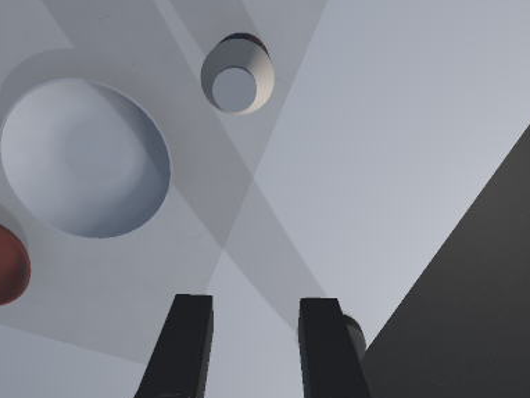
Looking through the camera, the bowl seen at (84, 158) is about 0.457m away.
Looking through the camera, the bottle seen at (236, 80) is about 0.269m away.
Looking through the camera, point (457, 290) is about 1.360m away.
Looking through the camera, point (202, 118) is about 0.445m away.
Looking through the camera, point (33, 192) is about 0.450m away.
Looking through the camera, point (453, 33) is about 0.416m away.
